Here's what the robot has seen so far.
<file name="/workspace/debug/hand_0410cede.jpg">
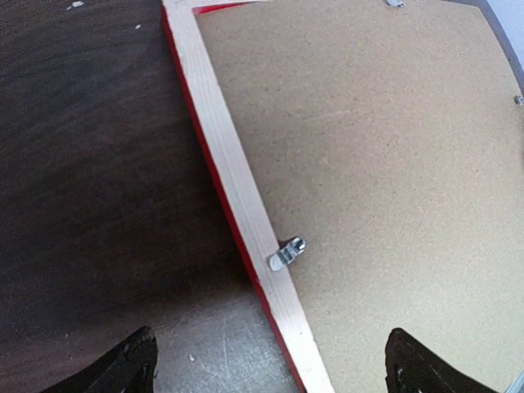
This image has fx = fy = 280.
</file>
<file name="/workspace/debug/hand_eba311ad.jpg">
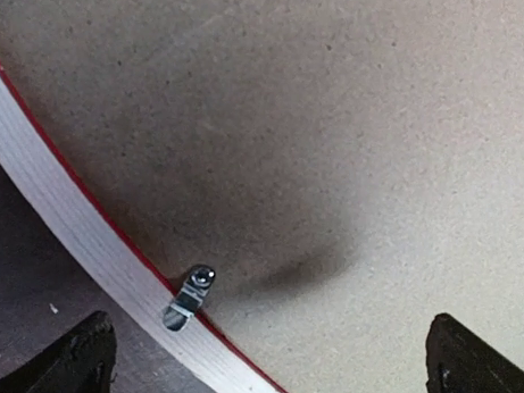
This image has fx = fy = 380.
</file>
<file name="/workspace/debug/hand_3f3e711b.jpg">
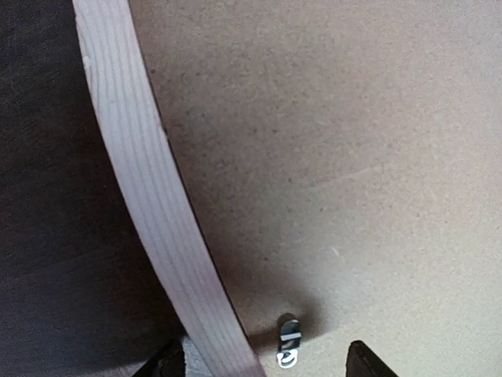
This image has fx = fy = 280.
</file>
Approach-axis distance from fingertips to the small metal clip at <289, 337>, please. 1.9 centimeters
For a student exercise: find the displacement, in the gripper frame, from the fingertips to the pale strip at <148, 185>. 3.5 centimeters left, 6.2 centimeters up and 0.8 centimeters forward
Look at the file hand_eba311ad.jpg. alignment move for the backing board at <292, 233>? 0.7 centimeters right and 1.1 centimeters up
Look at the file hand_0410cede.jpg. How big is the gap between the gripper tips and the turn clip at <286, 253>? 5.3 centimeters
